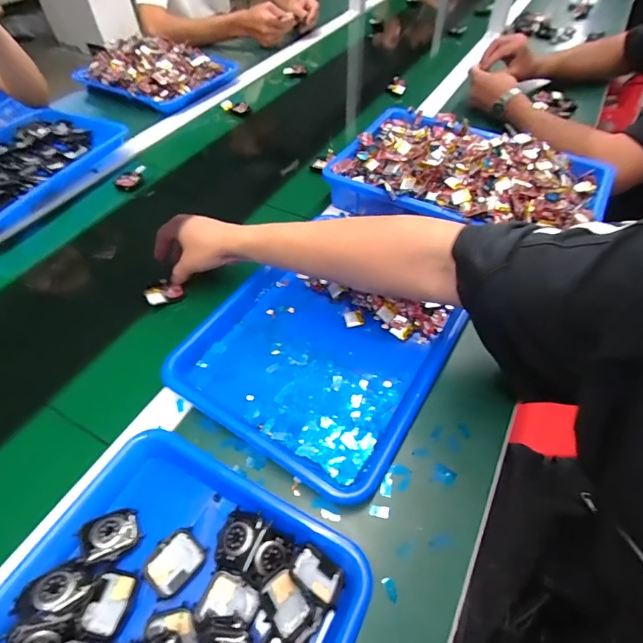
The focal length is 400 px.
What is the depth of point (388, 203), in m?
0.56
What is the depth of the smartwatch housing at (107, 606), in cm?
31.1
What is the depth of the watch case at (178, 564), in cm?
32.2
